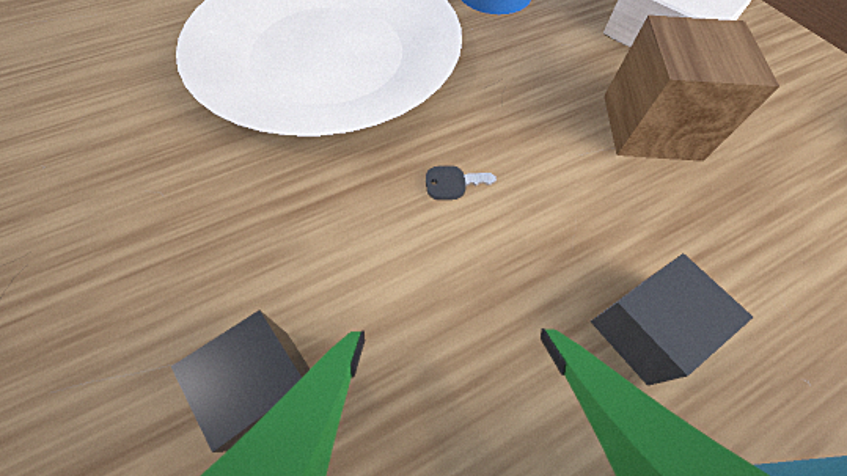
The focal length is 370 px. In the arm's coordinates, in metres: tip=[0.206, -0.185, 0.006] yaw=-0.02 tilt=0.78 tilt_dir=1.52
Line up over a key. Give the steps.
Key: at (453, 181)
Going straight down, the gripper lands at: (445, 355)
Offset right in the image ≈ 0.008 m
Offset up in the image ≈ 0.097 m
Image right, in the arm's axes = (cos(yaw), sin(yaw)) = (cos(-0.02), sin(-0.02)) = (1.000, -0.020)
Image up, in the arm's axes = (-sin(yaw), cos(yaw)) = (0.020, 1.000)
Move = offset right × image right + offset up × image up = 0.008 × (1.000, -0.020) + 0.097 × (0.020, 1.000) = (0.010, 0.097) m
Goal = tip + move = (0.206, -0.185) + (0.010, 0.097) = (0.216, -0.088) m
Distance to move = √(0.010² + 0.097²) = 0.098 m
Lined up before moving (within 0.02 m)? 0.098 ≥ 0.02, so no
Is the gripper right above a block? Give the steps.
Block: at (671, 322)
Going straight down, the gripper lands at: (445, 355)
Offset right in the image ≈ 0.091 m
Offset up in the image ≈ 0.007 m
Image right, in the arm's axes = (cos(yaw), sin(yaw)) = (cos(-0.02), sin(-0.02)) = (1.000, -0.020)
Image up, in the arm's axes = (-sin(yaw), cos(yaw)) = (0.020, 1.000)
Move = offset right × image right + offset up × image up = 0.091 × (1.000, -0.020) + 0.007 × (0.020, 1.000) = (0.091, 0.005) m
Goal = tip + move = (0.206, -0.185) + (0.091, 0.005) = (0.297, -0.180) m
Distance to move = √(0.091² + 0.005²) = 0.091 m
Lined up (within 0.02 m)? 0.091 ≥ 0.02, so no
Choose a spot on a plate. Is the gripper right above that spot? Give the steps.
Plate: at (319, 46)
Going straight down, the gripper lands at: (445, 355)
Offset right in the image ≈ -0.081 m
Offset up in the image ≈ 0.214 m
Image right, in the arm's axes = (cos(yaw), sin(yaw)) = (cos(-0.02), sin(-0.02)) = (1.000, -0.020)
Image up, in the arm's axes = (-sin(yaw), cos(yaw)) = (0.020, 1.000)
Move = offset right × image right + offset up × image up = -0.081 × (1.000, -0.020) + 0.214 × (0.020, 1.000) = (-0.077, 0.216) m
Goal = tip + move = (0.206, -0.185) + (-0.077, 0.216) = (0.129, 0.031) m
Distance to move = √((-0.077)² + 0.216²) = 0.229 m
Lined up (within 0.02 m)? 0.229 ≥ 0.02, so no
